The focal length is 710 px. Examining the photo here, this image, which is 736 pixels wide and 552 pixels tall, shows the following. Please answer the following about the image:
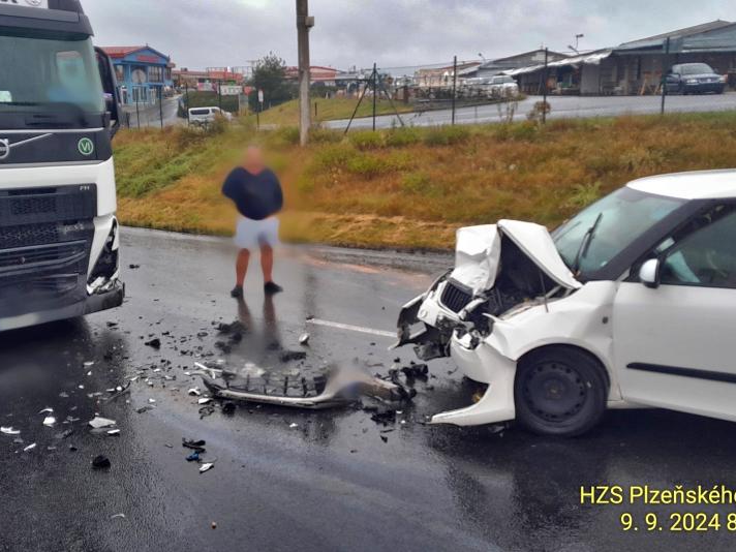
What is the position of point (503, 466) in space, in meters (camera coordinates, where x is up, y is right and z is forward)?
(-1.14, 0.81, 4.29)

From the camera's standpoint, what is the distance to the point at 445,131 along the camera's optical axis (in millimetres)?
17062

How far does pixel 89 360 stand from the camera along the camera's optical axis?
6201 millimetres

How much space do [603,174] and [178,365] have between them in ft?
32.4

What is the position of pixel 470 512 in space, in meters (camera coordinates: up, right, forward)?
(-1.26, 0.55, 3.82)

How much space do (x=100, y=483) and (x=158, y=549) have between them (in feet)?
2.81

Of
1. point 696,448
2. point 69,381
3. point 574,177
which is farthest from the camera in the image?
point 574,177

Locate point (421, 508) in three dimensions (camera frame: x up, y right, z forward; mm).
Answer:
(-1251, 285, 3846)

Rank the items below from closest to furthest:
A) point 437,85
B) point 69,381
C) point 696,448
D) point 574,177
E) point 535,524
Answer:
point 535,524 < point 696,448 < point 69,381 < point 574,177 < point 437,85

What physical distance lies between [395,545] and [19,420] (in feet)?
9.86

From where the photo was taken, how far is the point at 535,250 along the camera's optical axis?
4.71m

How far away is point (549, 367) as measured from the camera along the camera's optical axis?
4.55m

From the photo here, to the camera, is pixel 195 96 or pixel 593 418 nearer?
pixel 593 418

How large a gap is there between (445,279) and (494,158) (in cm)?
1006

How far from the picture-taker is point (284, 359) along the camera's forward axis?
6.19 m

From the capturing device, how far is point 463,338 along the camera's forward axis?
4801mm

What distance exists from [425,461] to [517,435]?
698 millimetres

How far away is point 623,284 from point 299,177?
20.3 ft

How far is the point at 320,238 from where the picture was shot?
12.3m

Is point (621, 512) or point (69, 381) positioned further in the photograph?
point (69, 381)

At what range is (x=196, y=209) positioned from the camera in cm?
1558

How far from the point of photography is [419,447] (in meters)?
4.54

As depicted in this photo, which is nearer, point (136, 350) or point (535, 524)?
point (535, 524)
